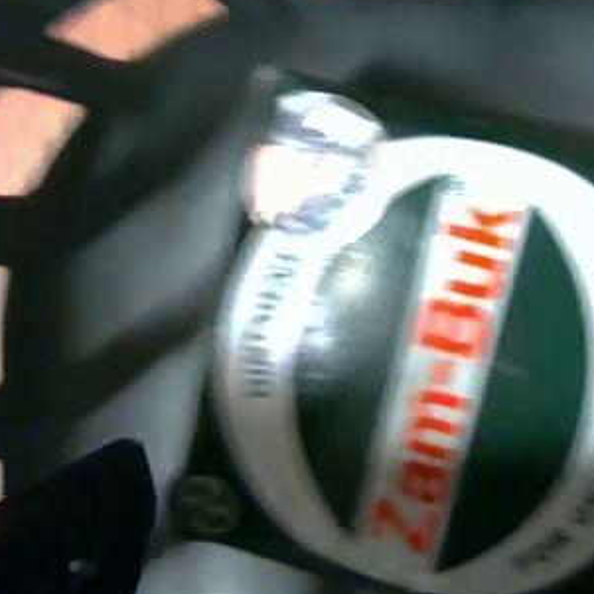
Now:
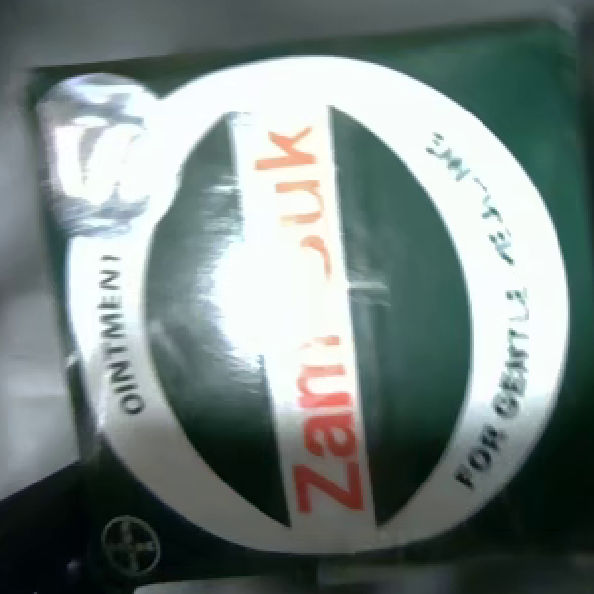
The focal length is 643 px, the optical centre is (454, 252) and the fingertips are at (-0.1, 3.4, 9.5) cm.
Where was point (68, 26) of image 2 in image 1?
[335, 52]
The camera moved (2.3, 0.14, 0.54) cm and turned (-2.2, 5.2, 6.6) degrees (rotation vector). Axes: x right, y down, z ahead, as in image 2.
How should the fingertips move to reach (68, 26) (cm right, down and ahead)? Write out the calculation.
Match in image 1: (335, 52)
Lens distortion: small
With the camera's turn undone = (335, 52) rotated by (2.2, -5.2, -6.6) degrees = (247, 39)
Disparity in x = 247 − 68 = 179 px
Pixels from centre = 247 − 454 = -207 px
Depth = (focal length × move right − pixels from centre × move ahead) ÷ disparity = (643 × 2.3 − (-207) × 0.54) ÷ 179 = (1478.9 − (-111.78)) ÷ 179 = 1590.68 ÷ 179 = 8.9 cm
Right of the camera = (x − centre x) × depth ÷ focal length = (68 − 454) × 8.9 ÷ 643 = -5.3 cm
Down from the camera = (y − centre y) × depth ÷ focal length = (26 − 252) × 8.9 ÷ 643 = -3.1 cm
Offset = (right, down, depth) − fingertips = (-5.3, -3.1, 8.9) − (-0.1, 3.4, 9.5) = (-5.2, -6.5, -0.6) cm
Is that point where the fingertips would close? no
